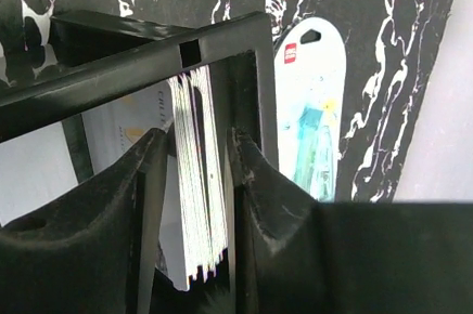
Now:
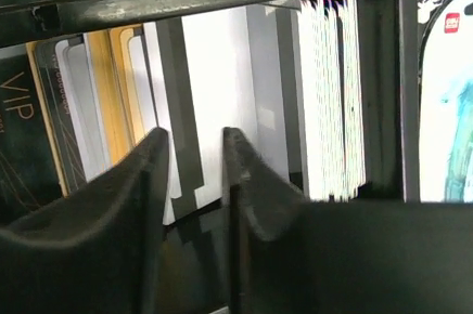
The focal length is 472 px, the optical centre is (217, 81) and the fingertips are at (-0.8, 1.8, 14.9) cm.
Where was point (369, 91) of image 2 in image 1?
[226, 152]
